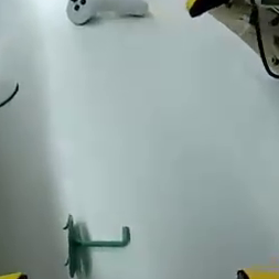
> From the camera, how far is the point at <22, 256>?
151 millimeters
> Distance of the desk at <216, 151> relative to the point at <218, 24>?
222 millimeters
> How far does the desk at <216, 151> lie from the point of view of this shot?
188 millimeters
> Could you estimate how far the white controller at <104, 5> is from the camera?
314 millimeters
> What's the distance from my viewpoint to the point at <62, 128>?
218 millimeters
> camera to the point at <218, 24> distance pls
304 millimeters
